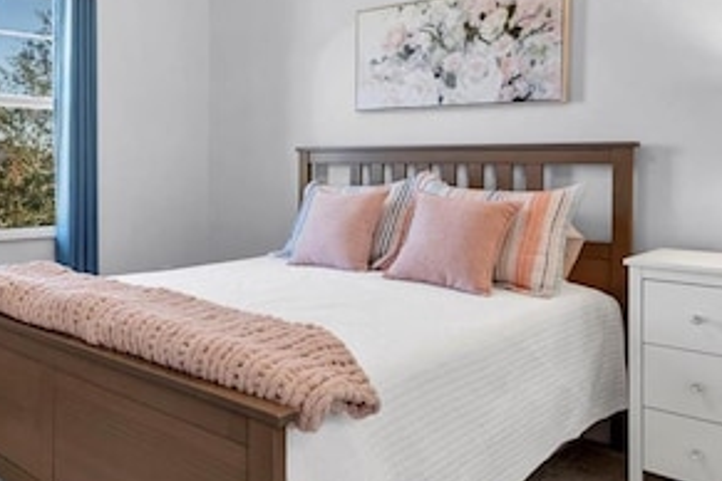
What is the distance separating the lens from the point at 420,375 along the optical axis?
186cm

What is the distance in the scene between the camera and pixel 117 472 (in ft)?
5.68

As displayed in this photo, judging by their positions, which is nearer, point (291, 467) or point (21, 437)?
point (291, 467)

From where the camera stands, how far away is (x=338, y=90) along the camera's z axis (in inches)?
153

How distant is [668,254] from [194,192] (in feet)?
8.59

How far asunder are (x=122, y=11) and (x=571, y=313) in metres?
2.82

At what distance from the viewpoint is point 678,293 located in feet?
8.55

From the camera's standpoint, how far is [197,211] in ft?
14.6

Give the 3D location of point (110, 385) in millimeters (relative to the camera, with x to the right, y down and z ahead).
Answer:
(-620, 359, 1743)

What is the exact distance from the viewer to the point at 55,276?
227 centimetres

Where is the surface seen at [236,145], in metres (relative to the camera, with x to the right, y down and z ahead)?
(-0.76, -0.58, 4.34)

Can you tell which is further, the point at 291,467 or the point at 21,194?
the point at 21,194

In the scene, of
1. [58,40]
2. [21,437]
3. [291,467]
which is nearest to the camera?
[291,467]

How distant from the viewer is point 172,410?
160 centimetres

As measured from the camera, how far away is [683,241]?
3.04 meters

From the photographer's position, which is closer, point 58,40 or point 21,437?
point 21,437

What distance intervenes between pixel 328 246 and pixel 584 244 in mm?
1002

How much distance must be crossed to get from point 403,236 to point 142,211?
1706 mm

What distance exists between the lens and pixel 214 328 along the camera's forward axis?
1719 mm

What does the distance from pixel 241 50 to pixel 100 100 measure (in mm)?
935

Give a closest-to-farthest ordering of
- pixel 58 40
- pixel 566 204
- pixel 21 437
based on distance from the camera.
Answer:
pixel 21 437 < pixel 566 204 < pixel 58 40

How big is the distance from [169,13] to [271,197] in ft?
4.18

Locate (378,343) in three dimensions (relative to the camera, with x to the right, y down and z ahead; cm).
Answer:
(3, 26, 193)
